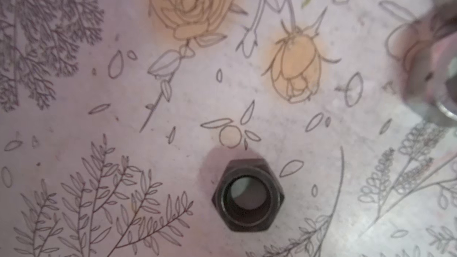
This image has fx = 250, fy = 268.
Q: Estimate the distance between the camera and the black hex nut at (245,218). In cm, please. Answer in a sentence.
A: The black hex nut at (245,218) sits 7.9 cm from the camera.
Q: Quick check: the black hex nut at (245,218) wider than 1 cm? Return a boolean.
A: True
